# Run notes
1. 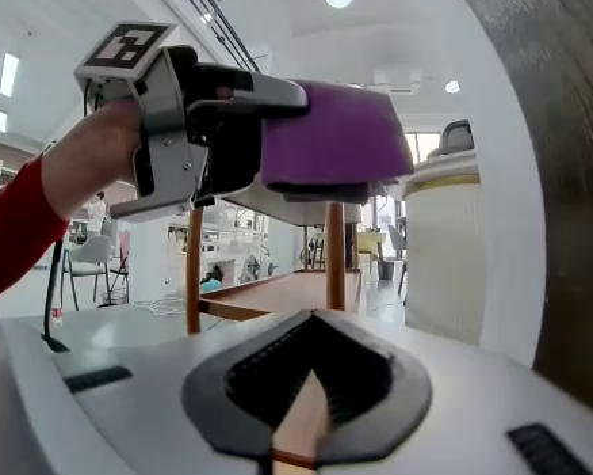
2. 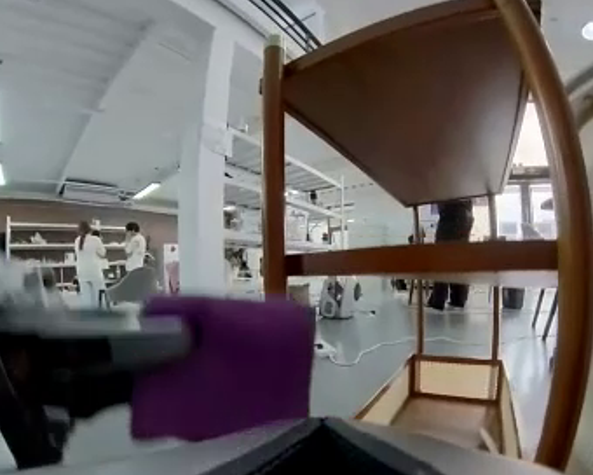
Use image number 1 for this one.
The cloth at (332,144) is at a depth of 0.16 metres.
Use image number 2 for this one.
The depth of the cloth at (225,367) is 0.16 metres.
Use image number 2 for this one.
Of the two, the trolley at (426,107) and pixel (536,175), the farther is pixel (536,175).
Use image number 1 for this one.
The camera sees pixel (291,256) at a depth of 5.61 metres.
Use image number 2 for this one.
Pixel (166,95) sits 2.88 metres from the camera.
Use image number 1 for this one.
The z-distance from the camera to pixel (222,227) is 2.40 metres.
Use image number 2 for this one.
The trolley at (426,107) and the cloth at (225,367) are 0.36 metres apart.
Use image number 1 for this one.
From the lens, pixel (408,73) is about 3.83 metres away.
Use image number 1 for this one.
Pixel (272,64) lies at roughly 3.66 metres from the camera.
